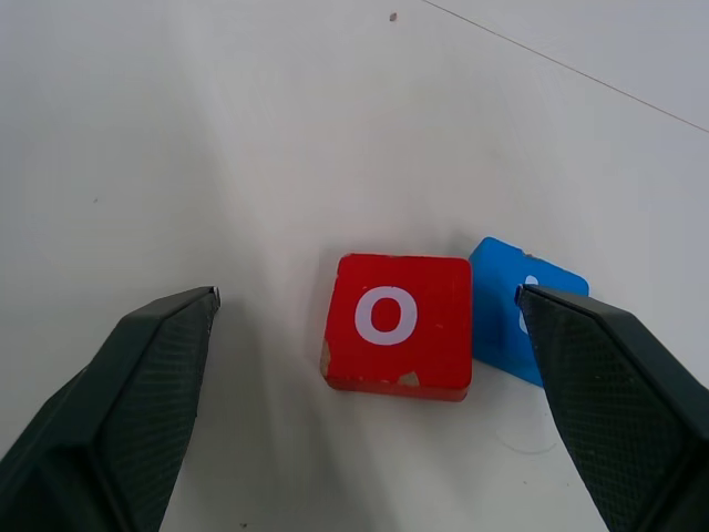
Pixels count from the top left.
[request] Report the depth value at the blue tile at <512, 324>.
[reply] 10.4 centimetres
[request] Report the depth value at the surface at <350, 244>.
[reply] 11.9 centimetres
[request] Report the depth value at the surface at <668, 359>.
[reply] 6.5 centimetres
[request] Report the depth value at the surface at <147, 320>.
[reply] 7.4 centimetres
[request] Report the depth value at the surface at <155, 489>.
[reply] 6.8 centimetres
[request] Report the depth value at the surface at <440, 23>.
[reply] 16.4 centimetres
